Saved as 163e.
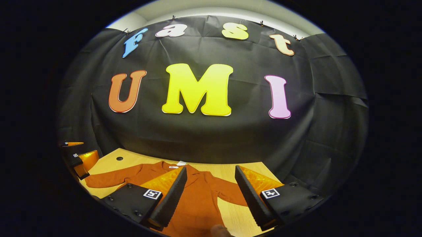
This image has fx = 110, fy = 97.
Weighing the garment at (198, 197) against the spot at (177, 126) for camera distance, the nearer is the garment at (198, 197).
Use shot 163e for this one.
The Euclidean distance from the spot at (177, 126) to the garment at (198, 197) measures 40.0 cm.
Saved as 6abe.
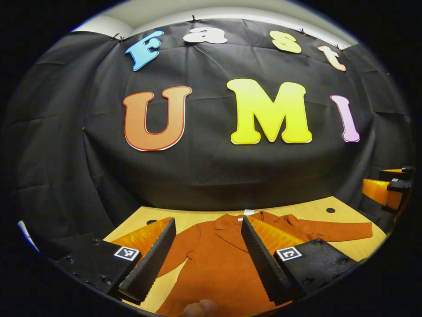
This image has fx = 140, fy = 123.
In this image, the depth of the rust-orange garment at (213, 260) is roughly 30.6 cm.
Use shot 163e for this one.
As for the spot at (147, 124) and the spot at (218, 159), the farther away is the spot at (218, 159).
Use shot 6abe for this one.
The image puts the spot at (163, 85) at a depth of 52.0 cm.
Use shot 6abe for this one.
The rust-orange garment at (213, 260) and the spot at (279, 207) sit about 42.0 cm from each other.
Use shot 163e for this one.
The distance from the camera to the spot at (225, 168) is 59.0 cm.
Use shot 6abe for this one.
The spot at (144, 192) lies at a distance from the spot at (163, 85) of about 57.4 cm.
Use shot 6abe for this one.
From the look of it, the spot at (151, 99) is 52.0 cm from the camera.
